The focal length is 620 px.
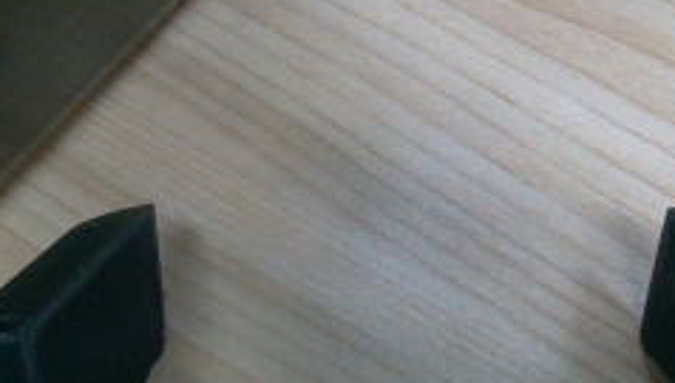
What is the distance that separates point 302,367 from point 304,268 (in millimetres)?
17

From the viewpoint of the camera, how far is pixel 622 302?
0.10 meters

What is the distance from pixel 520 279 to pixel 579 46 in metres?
0.06

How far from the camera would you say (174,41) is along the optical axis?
0.435ft

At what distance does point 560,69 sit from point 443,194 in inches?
1.56

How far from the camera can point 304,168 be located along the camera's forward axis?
11.6 cm

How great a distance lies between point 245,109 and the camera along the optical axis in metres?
0.12

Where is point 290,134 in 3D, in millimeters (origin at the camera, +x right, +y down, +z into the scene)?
(-9, -11, 120)

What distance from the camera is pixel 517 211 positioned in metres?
0.11

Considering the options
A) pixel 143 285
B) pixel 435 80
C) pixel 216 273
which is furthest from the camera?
pixel 435 80

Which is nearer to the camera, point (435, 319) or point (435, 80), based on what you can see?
point (435, 319)

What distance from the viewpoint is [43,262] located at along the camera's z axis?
0.241 ft

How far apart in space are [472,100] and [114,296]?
79 millimetres

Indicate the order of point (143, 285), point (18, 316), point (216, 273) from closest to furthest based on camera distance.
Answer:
point (18, 316) < point (143, 285) < point (216, 273)

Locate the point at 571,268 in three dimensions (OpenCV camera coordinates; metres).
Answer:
(0.041, 0.013, 0.106)

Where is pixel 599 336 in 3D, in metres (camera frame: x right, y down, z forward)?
(0.043, 0.024, 0.100)

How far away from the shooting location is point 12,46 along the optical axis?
9.0 centimetres

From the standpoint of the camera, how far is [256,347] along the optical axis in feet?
0.33

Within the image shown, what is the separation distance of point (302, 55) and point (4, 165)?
60 mm

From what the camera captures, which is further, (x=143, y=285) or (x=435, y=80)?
(x=435, y=80)

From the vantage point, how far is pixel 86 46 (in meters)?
0.10

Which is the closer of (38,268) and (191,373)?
(38,268)

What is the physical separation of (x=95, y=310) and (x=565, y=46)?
4.21 inches
